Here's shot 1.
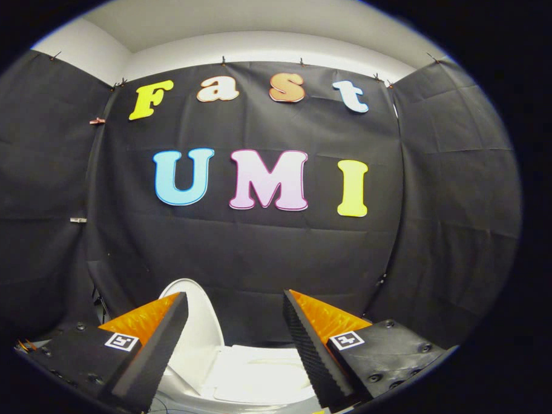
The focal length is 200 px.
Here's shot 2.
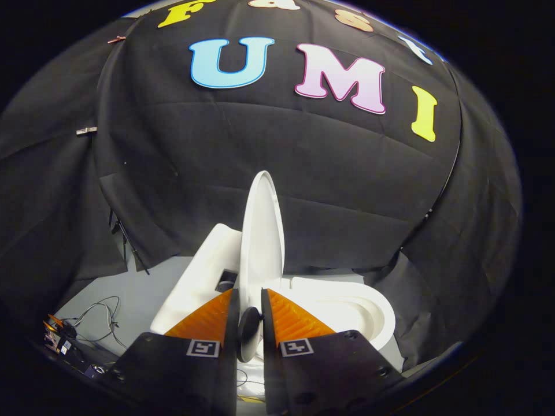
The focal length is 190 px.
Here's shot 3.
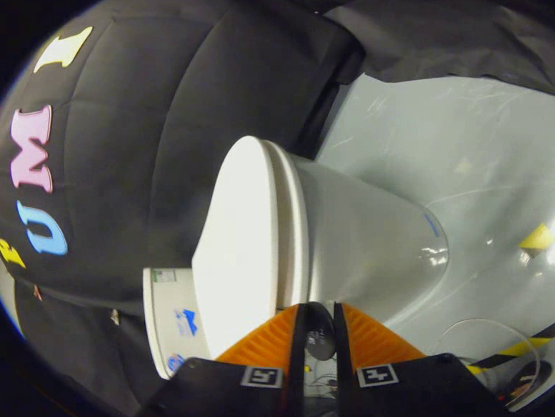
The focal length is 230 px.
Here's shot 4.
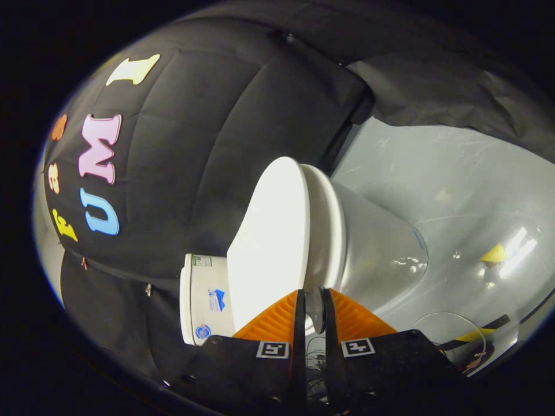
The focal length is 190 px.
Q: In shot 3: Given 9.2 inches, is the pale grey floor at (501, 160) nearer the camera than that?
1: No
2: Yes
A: 1: No
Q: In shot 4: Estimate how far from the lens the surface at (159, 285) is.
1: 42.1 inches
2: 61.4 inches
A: 1: 42.1 inches
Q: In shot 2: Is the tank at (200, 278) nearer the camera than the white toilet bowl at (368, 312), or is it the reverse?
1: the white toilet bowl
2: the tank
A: 2: the tank
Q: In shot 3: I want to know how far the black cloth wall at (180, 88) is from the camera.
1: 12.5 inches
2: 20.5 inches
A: 2: 20.5 inches
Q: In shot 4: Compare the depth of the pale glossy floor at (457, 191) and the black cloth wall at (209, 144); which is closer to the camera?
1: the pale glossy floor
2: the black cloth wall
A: 1: the pale glossy floor
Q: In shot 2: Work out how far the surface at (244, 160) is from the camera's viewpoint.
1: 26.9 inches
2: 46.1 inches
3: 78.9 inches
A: 1: 26.9 inches
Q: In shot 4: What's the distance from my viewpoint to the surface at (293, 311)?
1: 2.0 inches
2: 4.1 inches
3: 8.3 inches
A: 2: 4.1 inches
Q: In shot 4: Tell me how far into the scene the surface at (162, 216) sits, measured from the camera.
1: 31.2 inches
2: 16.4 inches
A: 1: 31.2 inches
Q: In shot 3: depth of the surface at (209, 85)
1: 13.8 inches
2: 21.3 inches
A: 2: 21.3 inches
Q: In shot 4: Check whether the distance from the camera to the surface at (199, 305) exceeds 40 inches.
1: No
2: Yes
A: 1: No
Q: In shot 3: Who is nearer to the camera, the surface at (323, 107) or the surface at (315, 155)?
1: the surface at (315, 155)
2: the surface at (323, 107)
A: 2: the surface at (323, 107)
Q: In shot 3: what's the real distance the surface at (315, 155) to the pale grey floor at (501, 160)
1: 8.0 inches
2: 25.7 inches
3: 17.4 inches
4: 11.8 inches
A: 2: 25.7 inches
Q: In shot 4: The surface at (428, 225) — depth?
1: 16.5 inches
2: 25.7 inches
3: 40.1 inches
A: 1: 16.5 inches
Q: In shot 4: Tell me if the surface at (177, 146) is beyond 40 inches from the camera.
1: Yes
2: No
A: 2: No
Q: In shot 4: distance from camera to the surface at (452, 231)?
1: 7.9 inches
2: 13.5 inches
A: 2: 13.5 inches
